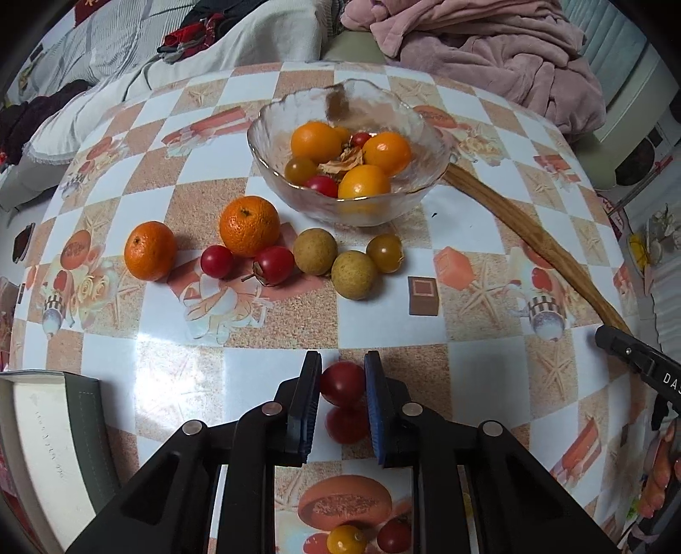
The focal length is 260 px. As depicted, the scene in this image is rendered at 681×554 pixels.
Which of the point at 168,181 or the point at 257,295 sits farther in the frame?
the point at 168,181

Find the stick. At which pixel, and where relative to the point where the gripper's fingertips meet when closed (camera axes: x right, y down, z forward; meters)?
[540, 240], offset (0.170, -0.078, 0.046)

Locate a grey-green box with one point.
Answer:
[51, 448]

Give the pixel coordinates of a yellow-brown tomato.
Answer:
(384,252)

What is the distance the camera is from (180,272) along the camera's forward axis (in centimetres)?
15.1

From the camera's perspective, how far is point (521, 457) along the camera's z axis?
50mm

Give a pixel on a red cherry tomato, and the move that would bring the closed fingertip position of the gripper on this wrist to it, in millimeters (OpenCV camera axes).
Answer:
(341, 382), offset (0, 7, -17)

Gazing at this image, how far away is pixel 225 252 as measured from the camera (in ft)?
0.466

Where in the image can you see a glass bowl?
(273, 154)

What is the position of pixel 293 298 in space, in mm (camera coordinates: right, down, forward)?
(-29, 4, 152)

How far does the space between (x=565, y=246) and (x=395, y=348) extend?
215mm

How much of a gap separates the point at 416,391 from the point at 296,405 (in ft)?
0.274

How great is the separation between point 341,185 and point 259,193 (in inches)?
2.63

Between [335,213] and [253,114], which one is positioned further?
[253,114]

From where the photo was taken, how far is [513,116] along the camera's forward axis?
0.258 metres

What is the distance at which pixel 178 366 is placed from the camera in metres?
0.131

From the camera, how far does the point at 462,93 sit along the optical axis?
0.254m

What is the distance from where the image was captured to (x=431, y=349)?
0.485ft

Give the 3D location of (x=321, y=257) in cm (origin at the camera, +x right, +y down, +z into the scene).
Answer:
(-1.2, -1.8, 14.1)

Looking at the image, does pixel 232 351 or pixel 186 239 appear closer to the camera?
pixel 232 351

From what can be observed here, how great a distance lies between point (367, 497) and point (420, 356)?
90 millimetres

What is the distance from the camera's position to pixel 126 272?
0.147 metres
